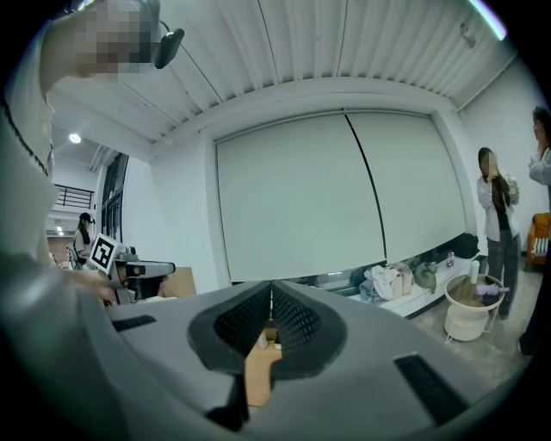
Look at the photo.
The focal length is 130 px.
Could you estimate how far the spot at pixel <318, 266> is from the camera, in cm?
roughly 125.3 cm
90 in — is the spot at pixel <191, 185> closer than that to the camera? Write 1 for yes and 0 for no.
1
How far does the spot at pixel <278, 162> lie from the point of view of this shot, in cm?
roughly 141.1 cm
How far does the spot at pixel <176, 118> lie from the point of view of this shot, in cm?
roughly 131.1 cm
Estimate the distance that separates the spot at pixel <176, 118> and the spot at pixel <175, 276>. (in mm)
roughly 2168 mm
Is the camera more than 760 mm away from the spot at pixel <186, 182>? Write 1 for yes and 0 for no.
1
